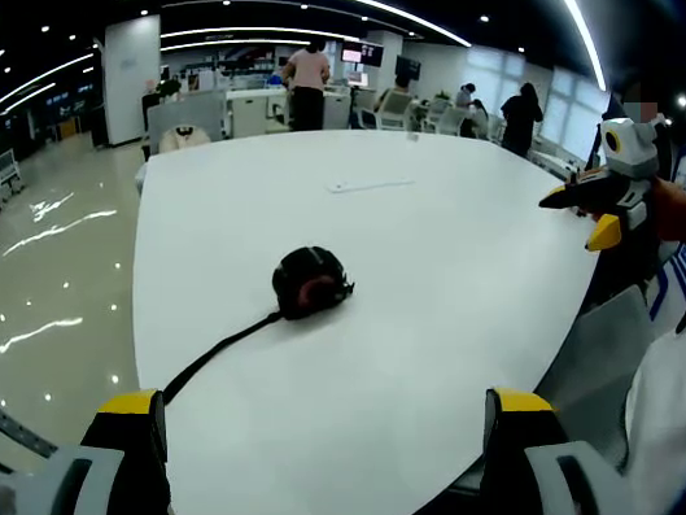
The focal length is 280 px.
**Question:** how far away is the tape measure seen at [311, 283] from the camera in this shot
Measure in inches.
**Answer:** Its depth is about 12.3 inches.

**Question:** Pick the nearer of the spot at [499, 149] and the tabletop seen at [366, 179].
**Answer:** Going with the tabletop seen at [366, 179].

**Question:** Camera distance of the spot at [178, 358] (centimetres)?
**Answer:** It's about 26.8 centimetres away.

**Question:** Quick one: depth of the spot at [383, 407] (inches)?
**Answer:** Around 10.3 inches.

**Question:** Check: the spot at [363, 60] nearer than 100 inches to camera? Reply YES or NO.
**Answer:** NO

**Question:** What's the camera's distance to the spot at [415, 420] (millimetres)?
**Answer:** I'd say 251 millimetres.

